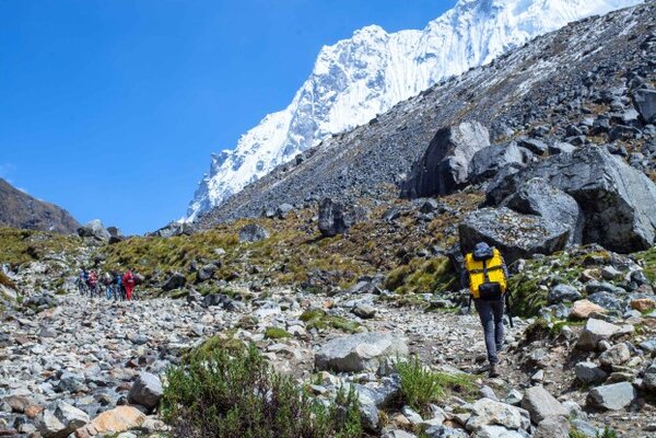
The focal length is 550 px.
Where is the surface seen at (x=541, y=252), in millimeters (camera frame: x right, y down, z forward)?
(6607, 1031, 17125)

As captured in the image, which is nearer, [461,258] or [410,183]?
[461,258]

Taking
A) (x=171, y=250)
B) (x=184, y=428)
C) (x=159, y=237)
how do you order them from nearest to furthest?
(x=184, y=428) < (x=171, y=250) < (x=159, y=237)

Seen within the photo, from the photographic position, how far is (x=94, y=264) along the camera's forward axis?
3891 centimetres

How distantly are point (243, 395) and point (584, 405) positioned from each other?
407cm

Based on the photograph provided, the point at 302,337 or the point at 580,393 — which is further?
the point at 302,337

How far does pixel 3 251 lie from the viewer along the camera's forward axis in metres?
41.5

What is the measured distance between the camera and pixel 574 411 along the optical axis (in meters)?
6.15

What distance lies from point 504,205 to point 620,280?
279 inches

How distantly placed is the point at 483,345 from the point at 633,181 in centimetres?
1200

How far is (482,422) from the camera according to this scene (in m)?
5.53

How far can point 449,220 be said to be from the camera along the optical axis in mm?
25969

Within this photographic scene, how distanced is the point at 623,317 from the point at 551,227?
896 centimetres

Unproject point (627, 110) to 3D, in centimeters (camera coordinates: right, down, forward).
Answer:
(2127, -774, 3941)

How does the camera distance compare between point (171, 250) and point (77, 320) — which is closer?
point (77, 320)

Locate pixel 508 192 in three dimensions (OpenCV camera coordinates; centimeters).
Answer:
(785, -116, 2403)

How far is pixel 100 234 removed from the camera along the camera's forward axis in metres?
49.7

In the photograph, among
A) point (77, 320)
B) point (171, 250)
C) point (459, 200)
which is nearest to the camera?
point (77, 320)

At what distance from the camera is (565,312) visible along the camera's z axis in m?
10.8

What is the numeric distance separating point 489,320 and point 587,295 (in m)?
4.29

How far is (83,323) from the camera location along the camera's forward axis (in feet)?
48.9

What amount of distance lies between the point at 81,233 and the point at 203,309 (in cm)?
3720

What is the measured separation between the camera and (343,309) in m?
15.3
